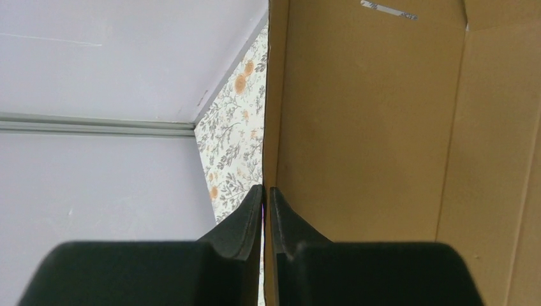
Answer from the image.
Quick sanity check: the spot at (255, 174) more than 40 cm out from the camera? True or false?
true
